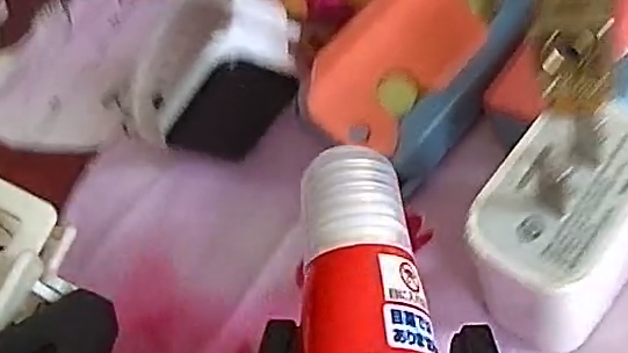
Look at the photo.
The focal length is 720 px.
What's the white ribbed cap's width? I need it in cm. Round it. around 2 centimetres
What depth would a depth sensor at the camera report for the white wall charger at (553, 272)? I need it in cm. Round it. around 12 centimetres
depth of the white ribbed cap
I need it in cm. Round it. around 13 centimetres
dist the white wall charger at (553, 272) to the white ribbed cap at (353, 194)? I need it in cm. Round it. around 4 centimetres
